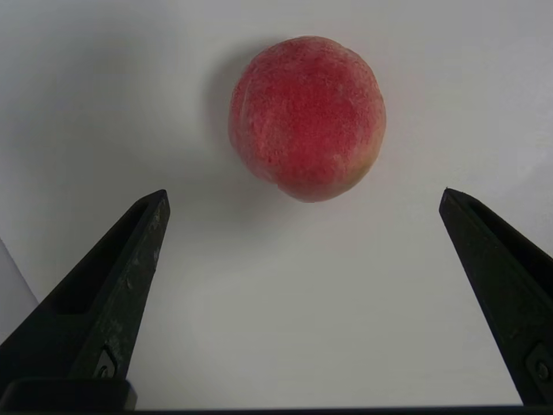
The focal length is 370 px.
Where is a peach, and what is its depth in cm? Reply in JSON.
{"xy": [307, 117], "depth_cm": 14.3}
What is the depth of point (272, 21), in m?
0.205
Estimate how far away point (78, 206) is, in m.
0.261
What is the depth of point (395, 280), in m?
0.227
